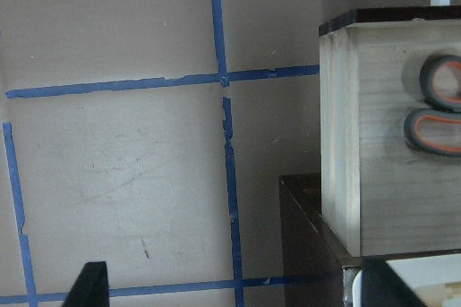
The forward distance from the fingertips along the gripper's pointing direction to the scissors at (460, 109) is 17.1 cm.
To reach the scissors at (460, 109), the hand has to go right.
